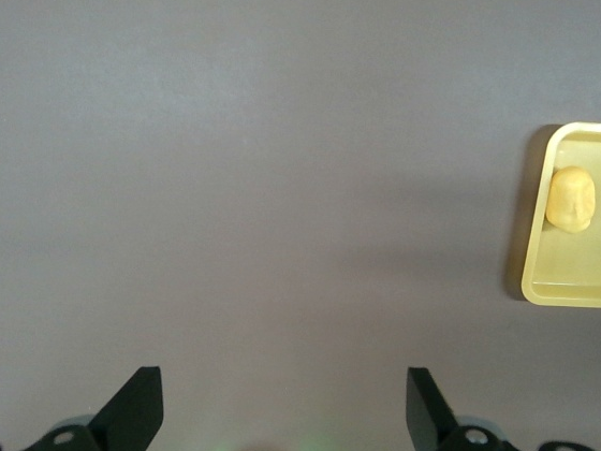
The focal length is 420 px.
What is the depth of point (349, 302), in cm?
63.8
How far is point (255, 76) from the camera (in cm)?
56.4
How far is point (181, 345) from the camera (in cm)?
66.1
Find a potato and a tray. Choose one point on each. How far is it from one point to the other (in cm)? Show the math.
Potato: at (571, 201), depth ≈ 56.8 cm
Tray: at (598, 265), depth ≈ 62.0 cm
Difference across the image ≈ 11.8 cm
Depth difference = 62.0 − 56.8 = 5.2 cm
Distance = √(difference across the image² + depth difference²) = √(11.8² + 5.2²) = 12.9 cm
